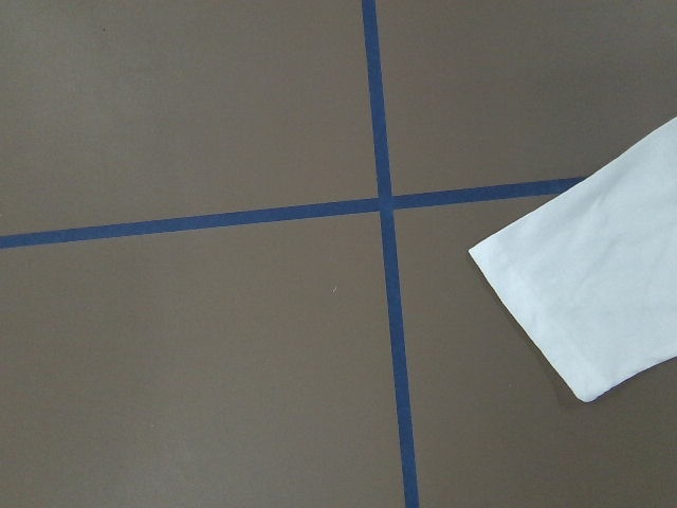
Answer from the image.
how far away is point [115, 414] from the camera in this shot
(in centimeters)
Looks like 37.9 cm.
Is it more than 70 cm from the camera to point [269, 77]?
nope
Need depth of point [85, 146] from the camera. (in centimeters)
Roughly 38.4 cm from the viewpoint.
